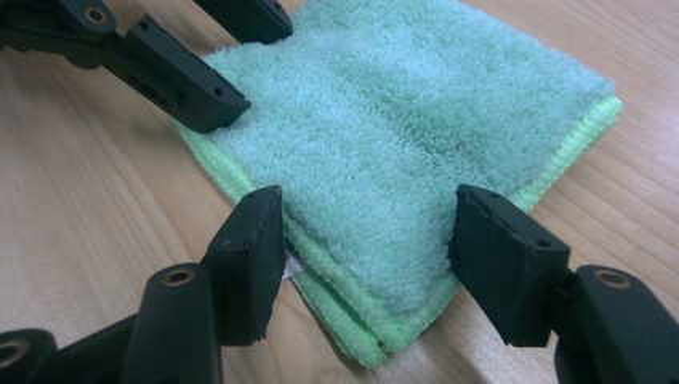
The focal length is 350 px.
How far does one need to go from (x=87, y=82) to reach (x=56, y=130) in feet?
0.094

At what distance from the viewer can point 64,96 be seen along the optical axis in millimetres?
151

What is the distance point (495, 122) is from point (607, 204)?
0.057 m

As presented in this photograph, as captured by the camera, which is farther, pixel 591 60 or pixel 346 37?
pixel 591 60

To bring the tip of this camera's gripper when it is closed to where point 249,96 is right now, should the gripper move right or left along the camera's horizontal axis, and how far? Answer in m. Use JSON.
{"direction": "left", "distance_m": 0.040}

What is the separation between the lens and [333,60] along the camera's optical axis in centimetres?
12.8

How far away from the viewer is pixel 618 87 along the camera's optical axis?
0.154 m

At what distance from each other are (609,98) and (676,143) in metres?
0.064

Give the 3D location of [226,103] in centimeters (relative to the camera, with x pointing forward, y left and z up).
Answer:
(11.4, 3.7, 2.9)

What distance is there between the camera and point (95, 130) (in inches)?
5.53

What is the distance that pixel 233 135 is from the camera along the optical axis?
0.400ft

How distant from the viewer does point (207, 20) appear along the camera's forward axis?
18.0 cm

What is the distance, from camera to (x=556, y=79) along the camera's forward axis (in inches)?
4.06

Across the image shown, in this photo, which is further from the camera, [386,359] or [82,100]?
[82,100]

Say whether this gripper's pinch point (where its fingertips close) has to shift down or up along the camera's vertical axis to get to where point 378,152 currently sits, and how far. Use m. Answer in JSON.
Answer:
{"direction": "up", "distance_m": 0.018}

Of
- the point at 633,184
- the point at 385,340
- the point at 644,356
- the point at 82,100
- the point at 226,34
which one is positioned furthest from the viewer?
the point at 226,34

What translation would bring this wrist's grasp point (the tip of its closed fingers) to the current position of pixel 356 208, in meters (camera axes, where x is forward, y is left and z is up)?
(-0.020, 0.004, 0.002)

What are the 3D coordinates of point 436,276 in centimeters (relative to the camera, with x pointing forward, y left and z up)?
(8.5, -2.4, -2.1)

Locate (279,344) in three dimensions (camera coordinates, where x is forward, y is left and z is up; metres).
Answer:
(0.098, 0.017, -0.043)

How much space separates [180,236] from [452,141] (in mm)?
92

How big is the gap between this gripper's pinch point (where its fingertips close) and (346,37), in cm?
7.1

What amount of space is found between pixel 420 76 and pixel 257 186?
6.3cm

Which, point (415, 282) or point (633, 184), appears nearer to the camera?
point (415, 282)

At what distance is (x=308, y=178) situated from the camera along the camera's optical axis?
97 mm

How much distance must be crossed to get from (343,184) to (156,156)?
82 millimetres

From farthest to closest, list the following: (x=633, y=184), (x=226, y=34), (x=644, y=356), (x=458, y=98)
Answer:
(x=226, y=34)
(x=633, y=184)
(x=458, y=98)
(x=644, y=356)

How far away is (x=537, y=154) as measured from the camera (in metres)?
0.096
